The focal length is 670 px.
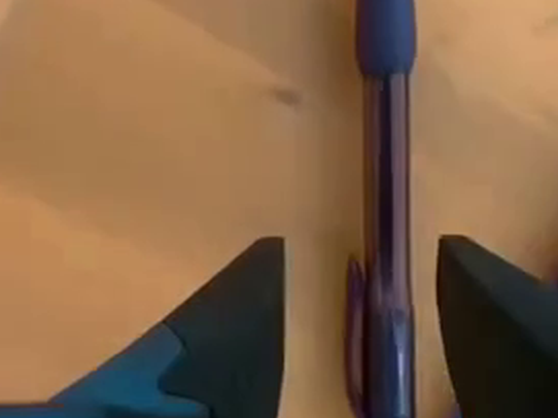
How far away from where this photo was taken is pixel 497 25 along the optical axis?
0.133m

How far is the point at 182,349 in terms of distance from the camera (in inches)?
2.76

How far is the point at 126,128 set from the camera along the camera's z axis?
128mm

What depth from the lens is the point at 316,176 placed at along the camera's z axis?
0.446ft

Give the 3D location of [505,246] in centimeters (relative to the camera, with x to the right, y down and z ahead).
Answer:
(5.0, 0.8, 14.6)

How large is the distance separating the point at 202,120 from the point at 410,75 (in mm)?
43

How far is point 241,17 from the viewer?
0.125 metres

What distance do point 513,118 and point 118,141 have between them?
0.267ft

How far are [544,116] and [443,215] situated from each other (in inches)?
1.19

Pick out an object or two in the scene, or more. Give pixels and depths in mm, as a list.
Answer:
- purple pen [381, 5]: 119 mm

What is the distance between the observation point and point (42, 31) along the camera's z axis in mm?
121

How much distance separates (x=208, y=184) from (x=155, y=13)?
0.034 meters

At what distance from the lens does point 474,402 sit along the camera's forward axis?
9.2cm

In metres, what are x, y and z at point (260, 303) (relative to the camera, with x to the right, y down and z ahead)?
(-0.002, 0.011, 0.081)

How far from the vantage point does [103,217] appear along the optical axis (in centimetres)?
13.2
